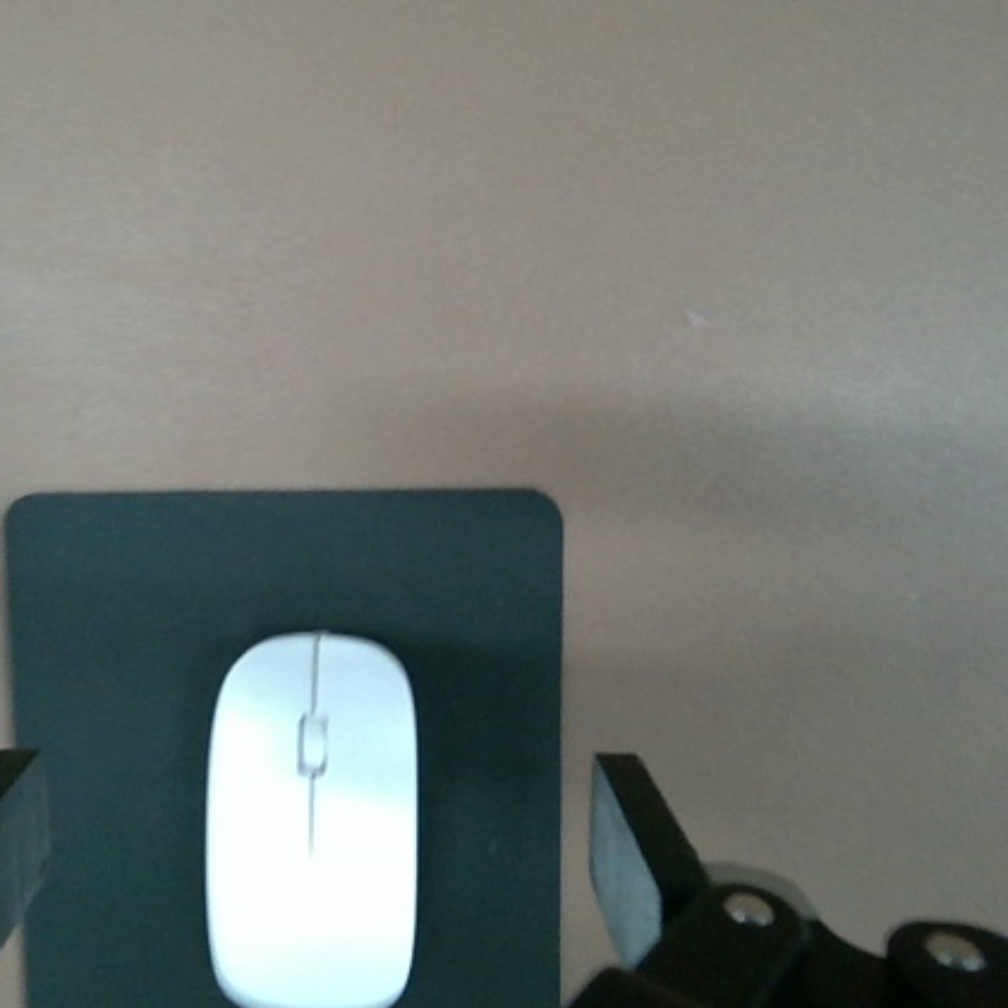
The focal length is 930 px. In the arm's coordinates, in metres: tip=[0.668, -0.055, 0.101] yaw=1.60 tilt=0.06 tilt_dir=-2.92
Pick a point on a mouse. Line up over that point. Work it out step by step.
Mouse: pixel (312, 731)
Going straight down, the gripper lands at: (344, 664)
Error right in the picture ≈ -0.009 m
Error up in the picture ≈ -0.019 m
Picture right, in the arm's axes = (cos(yaw), sin(yaw)) = (cos(1.60), sin(1.60)) = (-0.029, 1.000)
Picture up, in the arm's axes = (-sin(yaw), cos(yaw)) = (-1.000, -0.029)
Move = error right × picture right + error up × picture up = -0.009 × (-0.029, 1.000) + (-0.019) × (-1.000, -0.029) = (0.019, -0.008) m
New position = tip + move = (0.668, -0.055) + (0.019, -0.008) = (0.687, -0.063) m
Distance to move = √(0.019² + (-0.008)²) = 0.021 m
Lined up to begin with (within 0.02 m)? 0.021 ≥ 0.02, so no
